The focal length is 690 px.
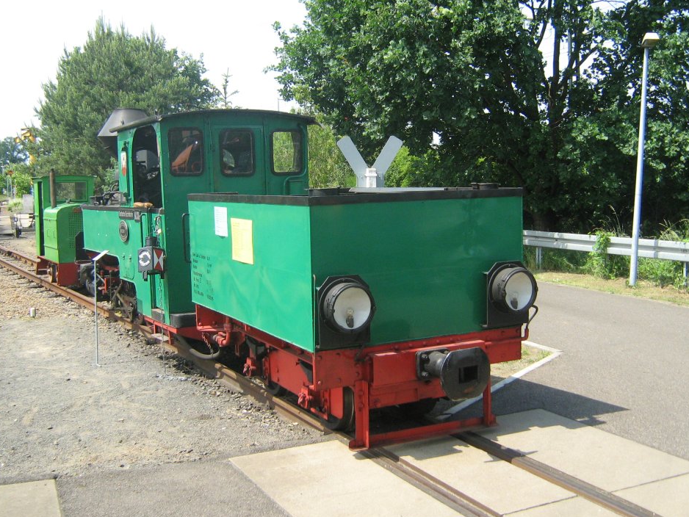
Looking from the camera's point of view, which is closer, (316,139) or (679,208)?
(679,208)

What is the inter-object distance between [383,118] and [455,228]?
1112cm

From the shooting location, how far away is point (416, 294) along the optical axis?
204 inches

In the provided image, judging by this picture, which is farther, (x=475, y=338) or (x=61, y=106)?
(x=61, y=106)

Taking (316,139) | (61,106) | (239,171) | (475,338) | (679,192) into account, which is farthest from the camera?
(61,106)

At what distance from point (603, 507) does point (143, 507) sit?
9.19ft

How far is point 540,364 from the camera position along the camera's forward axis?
24.8 feet

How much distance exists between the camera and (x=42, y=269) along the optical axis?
50.8ft

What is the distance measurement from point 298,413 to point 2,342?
5.40m

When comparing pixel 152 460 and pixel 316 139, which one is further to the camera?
pixel 316 139

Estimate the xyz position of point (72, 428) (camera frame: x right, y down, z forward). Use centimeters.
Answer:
(-229, 143, 581)

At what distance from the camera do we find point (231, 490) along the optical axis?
4.51 meters

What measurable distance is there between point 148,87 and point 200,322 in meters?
33.7

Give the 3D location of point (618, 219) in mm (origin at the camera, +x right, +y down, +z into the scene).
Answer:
(6508, -935, 16434)

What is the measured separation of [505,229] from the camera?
5.53 metres

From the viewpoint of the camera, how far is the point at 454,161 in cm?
1716

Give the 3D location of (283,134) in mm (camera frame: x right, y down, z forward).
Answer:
(-718, -1450, 8088)

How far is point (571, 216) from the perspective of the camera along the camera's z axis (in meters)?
16.7

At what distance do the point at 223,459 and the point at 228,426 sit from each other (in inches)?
31.1

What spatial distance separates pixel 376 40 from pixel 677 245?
7.46 metres

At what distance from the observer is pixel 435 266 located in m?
5.25

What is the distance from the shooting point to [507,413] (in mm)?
6021

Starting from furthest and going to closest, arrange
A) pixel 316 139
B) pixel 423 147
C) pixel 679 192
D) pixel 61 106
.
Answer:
pixel 61 106, pixel 316 139, pixel 423 147, pixel 679 192
